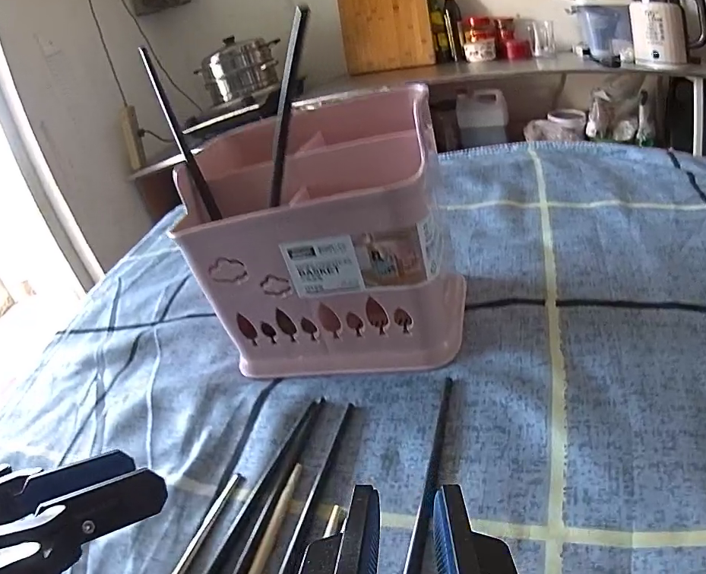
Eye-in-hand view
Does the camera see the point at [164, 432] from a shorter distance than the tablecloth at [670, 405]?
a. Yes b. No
b
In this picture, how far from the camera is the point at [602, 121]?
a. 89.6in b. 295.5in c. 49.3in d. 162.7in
c
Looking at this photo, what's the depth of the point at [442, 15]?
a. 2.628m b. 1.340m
b
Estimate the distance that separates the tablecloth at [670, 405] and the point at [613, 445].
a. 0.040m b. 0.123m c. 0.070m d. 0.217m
a
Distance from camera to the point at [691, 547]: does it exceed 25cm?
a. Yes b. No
b
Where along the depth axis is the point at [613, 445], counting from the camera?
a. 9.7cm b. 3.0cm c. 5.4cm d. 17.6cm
d
